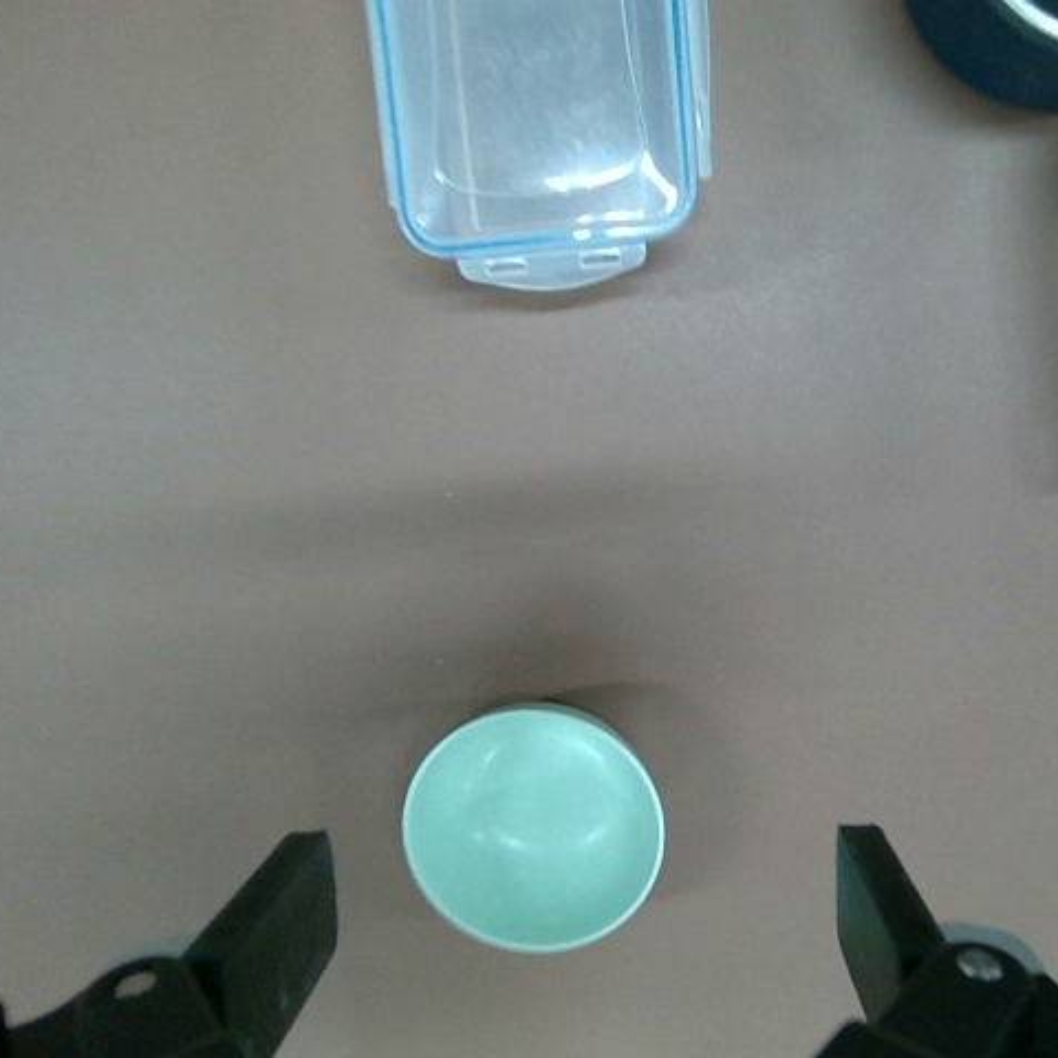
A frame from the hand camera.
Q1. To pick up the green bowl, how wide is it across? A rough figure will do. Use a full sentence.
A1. The estimated width of the green bowl is 0.13 m.

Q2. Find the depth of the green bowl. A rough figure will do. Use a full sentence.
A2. The estimated depth of the green bowl from the camera is 0.48 m.

